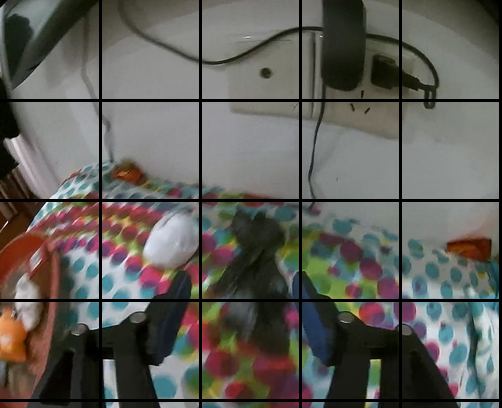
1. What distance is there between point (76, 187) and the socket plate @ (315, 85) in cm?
About 41.8 cm apart.
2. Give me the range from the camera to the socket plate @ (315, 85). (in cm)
15.9 cm or so.
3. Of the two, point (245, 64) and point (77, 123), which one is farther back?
It would be point (77, 123).
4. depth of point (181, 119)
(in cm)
I'd estimate 24.5 cm.
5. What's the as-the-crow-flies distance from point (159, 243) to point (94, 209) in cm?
About 20.1 cm.
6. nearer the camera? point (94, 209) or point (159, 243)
I'd say point (159, 243).
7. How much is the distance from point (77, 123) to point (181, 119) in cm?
Approximately 31.5 cm.
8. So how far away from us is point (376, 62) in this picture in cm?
12.3 cm.
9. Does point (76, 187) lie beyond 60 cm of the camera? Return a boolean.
false
